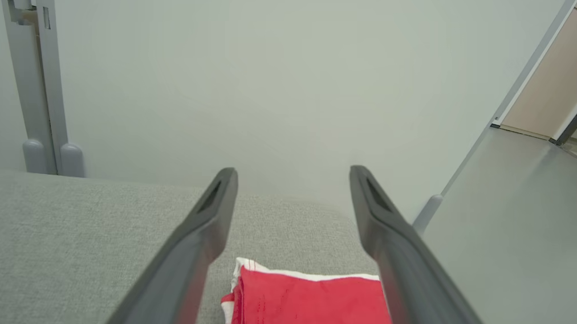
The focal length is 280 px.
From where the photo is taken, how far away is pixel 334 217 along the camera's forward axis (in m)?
0.449

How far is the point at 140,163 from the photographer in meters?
0.619

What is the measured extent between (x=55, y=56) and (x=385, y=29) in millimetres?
618

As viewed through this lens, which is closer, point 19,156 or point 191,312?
point 191,312

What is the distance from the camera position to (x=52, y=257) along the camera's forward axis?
0.247m

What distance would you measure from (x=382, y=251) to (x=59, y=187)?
1.258ft

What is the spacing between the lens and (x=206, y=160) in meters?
0.645

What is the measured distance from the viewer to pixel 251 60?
1.779 feet

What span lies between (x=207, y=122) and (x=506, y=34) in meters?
0.682

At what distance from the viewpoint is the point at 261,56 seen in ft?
1.778

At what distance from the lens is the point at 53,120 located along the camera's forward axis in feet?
1.751

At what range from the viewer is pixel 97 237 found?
0.279m

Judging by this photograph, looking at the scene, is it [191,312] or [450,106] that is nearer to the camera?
[191,312]

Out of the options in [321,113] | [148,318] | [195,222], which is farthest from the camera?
[321,113]

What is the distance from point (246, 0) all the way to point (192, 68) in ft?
0.521

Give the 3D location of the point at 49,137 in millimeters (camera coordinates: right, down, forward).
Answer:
(-483, -49, 553)

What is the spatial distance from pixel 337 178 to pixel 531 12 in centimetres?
56.6

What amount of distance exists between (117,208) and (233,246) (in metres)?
0.140

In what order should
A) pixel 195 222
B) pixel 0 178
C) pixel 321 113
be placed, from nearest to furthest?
pixel 195 222 → pixel 0 178 → pixel 321 113

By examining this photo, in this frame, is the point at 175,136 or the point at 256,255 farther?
the point at 175,136

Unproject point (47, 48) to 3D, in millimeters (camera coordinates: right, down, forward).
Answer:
(-419, -197, 466)

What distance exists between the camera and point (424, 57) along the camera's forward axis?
0.604 meters

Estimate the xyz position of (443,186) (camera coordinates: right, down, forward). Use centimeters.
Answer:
(45.2, 7.2, 82.7)
